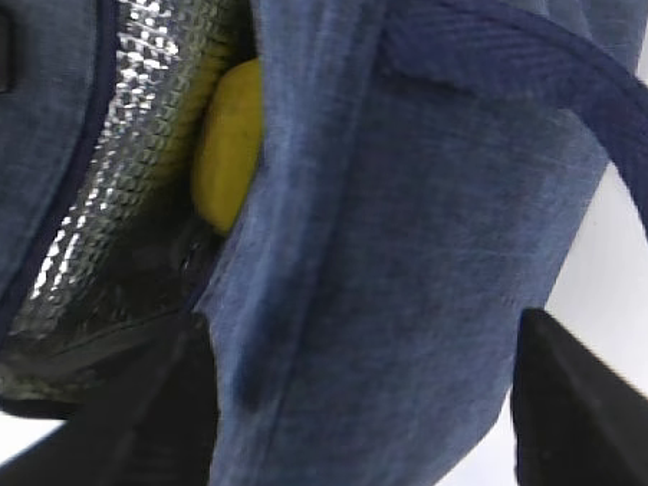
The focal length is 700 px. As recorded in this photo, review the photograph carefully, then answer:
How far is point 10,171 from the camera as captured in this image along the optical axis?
189 millimetres

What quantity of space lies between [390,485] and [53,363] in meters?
0.111

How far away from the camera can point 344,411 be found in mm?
132

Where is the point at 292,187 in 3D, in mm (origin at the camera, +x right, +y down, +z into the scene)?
(-5, -9, 116)

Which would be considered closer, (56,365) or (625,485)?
(625,485)

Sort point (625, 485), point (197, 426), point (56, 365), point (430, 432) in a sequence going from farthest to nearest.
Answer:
1. point (56, 365)
2. point (430, 432)
3. point (197, 426)
4. point (625, 485)

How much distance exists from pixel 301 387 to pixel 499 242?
56 mm

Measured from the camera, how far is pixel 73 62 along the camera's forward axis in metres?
0.187

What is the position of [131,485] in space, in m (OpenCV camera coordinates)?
(-0.022, 0.027, 0.083)

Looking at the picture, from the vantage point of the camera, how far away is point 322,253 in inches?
4.65

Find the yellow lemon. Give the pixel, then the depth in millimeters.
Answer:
(230, 145), 233 millimeters

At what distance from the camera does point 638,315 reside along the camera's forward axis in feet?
0.850

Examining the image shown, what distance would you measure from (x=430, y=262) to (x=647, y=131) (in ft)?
0.149

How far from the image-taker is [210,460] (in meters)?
0.120

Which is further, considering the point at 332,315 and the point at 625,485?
the point at 332,315

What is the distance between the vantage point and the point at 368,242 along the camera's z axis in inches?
4.87

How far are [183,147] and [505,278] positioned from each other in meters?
0.119

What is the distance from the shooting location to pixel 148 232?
247mm
